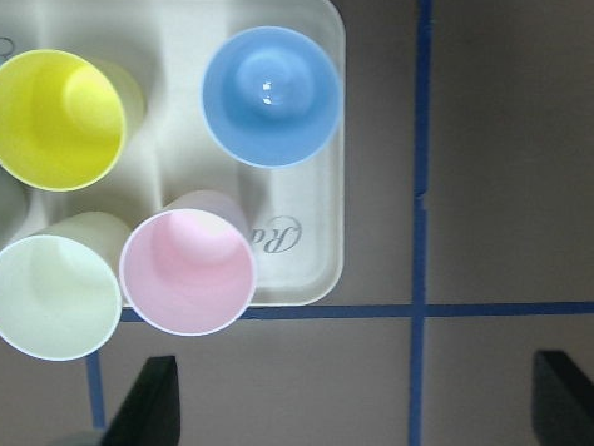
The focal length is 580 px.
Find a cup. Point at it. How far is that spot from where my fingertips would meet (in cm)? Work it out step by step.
Where the fingertips would meet: pixel (351, 365), depth ≈ 16.0 cm
Cup: pixel (187, 264), depth ≈ 35.6 cm
Forward = object depth - fingertip depth = 35.6 - 16.0 = 19.6 cm
Right of the fingertips ≈ -8.6 cm
Down from the fingertips ≈ 1.0 cm
Distance = √(forward² + right² + down²) = √(19.6² + (-8.6)² + 1.0²) = 21.4 cm
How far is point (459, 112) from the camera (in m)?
0.397
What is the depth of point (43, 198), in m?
0.388
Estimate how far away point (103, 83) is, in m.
0.361
